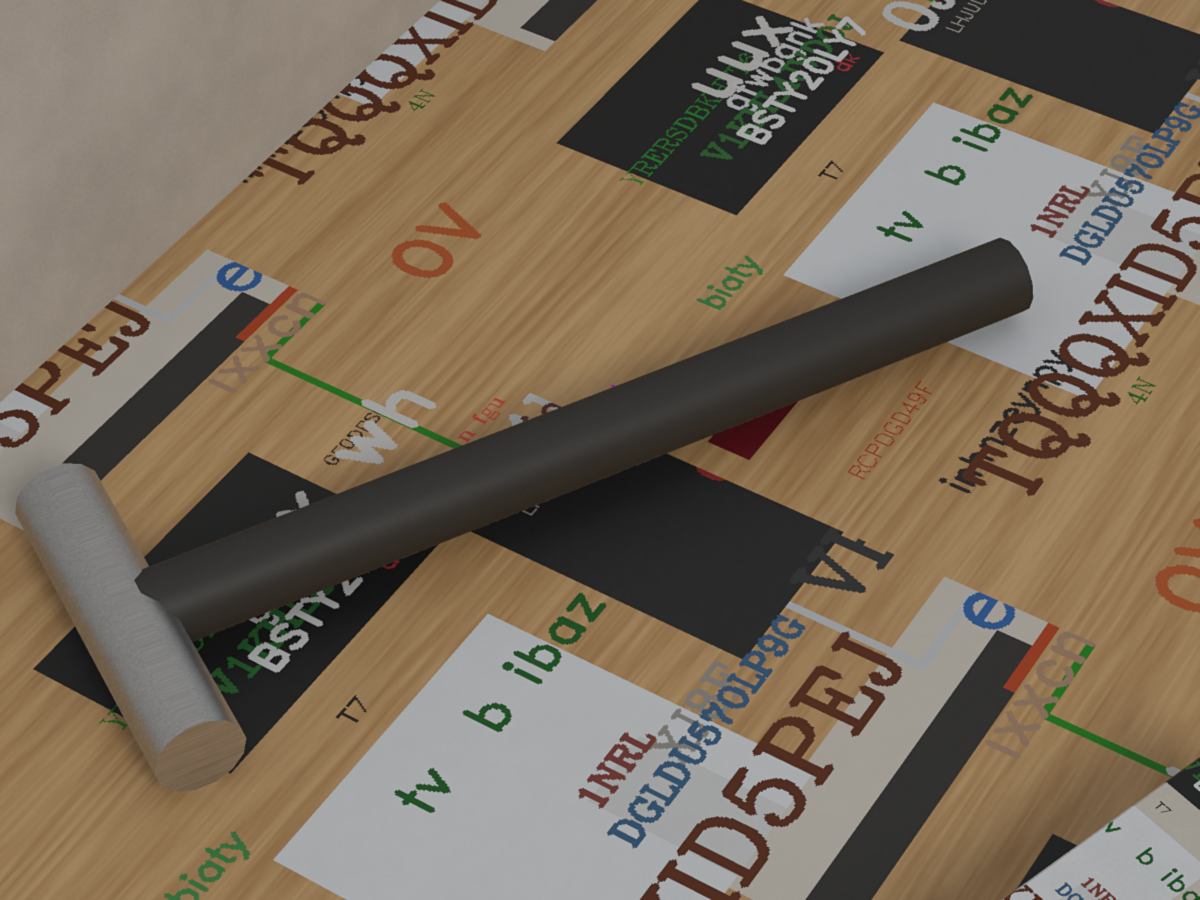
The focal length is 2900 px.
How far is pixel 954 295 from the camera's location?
90.0cm

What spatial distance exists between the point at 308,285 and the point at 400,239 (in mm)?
36

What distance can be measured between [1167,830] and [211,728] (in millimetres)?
255

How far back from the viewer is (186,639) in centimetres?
81.1

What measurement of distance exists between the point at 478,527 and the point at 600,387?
7.6 cm

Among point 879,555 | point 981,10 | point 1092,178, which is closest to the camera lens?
point 879,555

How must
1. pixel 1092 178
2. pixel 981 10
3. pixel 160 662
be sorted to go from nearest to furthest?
1. pixel 160 662
2. pixel 1092 178
3. pixel 981 10

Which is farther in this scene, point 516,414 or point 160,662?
point 516,414

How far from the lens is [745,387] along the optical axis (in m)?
0.876

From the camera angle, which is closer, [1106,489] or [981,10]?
[1106,489]

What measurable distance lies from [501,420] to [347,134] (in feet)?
0.491

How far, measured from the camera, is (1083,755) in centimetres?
80.3

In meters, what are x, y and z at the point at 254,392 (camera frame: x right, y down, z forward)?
(-0.108, -0.018, 0.908)

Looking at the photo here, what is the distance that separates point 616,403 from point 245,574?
0.405ft

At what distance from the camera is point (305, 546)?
0.831 metres

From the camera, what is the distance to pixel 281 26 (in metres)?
0.963

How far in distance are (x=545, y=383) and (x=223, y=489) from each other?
0.349ft

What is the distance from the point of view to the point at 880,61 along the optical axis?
1.017 m

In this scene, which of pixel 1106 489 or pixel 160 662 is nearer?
pixel 160 662

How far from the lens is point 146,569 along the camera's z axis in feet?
2.710

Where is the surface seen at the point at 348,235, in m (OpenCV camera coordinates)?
(-0.083, -0.071, 0.959)

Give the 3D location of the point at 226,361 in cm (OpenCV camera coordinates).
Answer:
(-11.8, -2.8, 91.8)

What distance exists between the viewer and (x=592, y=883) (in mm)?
776
